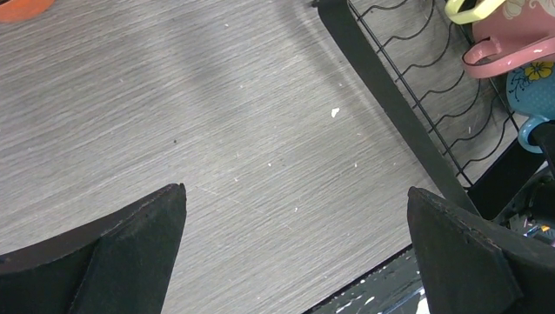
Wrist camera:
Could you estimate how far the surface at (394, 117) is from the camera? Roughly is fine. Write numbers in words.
Thirty-five centimetres.
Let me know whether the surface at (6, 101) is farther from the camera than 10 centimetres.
Yes.
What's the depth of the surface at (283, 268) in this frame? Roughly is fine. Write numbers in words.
Thirty-nine centimetres.
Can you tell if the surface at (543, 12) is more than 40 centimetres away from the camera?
No.
